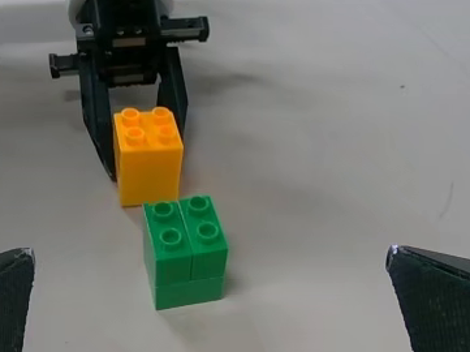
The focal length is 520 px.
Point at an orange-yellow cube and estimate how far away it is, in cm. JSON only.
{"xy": [147, 138], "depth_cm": 25.6}
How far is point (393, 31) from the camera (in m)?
0.405
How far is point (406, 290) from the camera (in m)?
0.093
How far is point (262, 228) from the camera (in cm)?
26.4
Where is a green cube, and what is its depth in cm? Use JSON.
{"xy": [208, 240], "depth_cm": 21.3}
